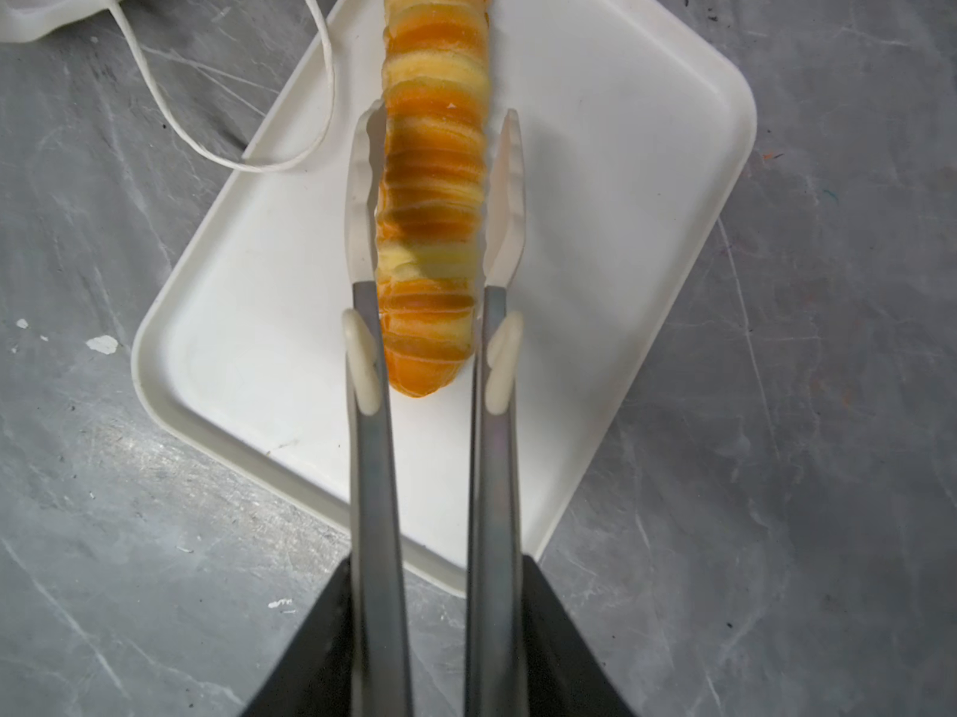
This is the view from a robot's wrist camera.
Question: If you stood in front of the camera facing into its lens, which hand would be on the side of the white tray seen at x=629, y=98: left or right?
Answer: left

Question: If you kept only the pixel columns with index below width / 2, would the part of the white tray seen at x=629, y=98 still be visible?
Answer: no

